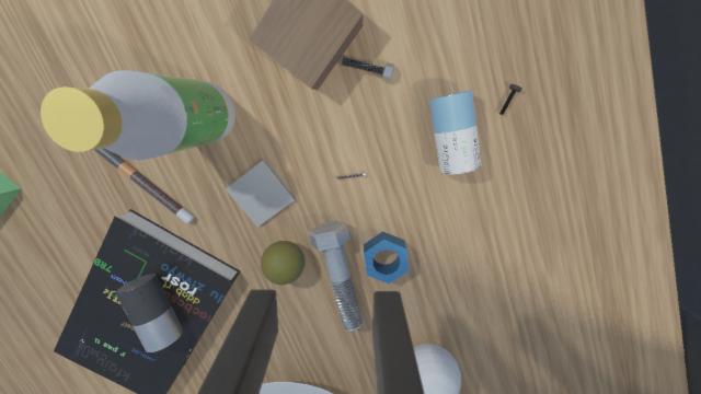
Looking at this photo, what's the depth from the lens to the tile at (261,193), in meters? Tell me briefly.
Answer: The depth of the tile at (261,193) is 0.307 meters.
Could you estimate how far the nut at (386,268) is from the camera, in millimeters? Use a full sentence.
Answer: The range from the camera to the nut at (386,268) is 317 millimeters.
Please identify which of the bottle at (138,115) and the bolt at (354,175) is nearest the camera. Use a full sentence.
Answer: Looking at the bottle at (138,115) and the bolt at (354,175), what sits nearer the lens is the bottle.
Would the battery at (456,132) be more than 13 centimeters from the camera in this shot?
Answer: yes
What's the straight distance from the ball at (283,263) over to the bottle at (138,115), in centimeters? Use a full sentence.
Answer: Between the ball at (283,263) and the bottle at (138,115), the distance is 15.7 centimeters.
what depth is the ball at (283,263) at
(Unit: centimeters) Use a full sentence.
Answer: From where the picture was taken, the ball at (283,263) is about 28.8 centimeters away.
